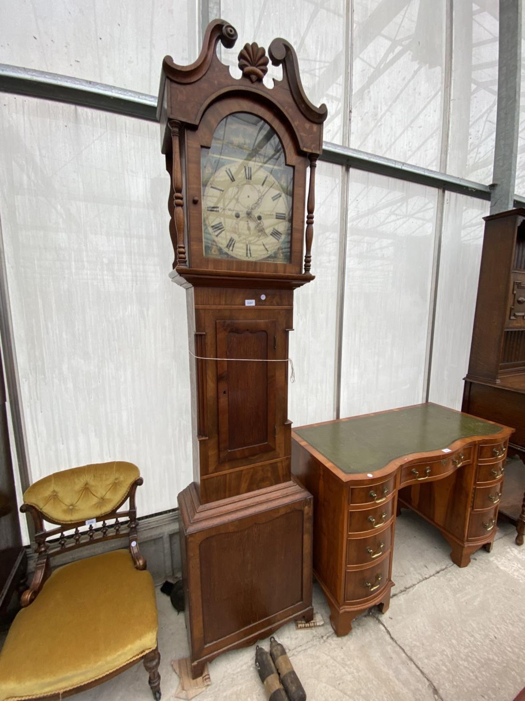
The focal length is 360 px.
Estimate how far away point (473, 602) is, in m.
1.665
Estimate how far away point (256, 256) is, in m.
1.213
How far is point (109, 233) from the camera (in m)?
1.494
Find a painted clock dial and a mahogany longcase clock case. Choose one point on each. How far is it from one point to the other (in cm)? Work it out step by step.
Painted clock dial: pixel (245, 192), depth ~ 117.1 cm
Mahogany longcase clock case: pixel (241, 333), depth ~ 125.3 cm
Difference across the image ~ 46.1 cm
Depth difference = 125.3 - 117.1 = 8.2 cm
Straight-line distance = sqrt(difference across the image**2 + depth difference**2) = sqrt(46.1**2 + 8.2**2) = 46.8 cm
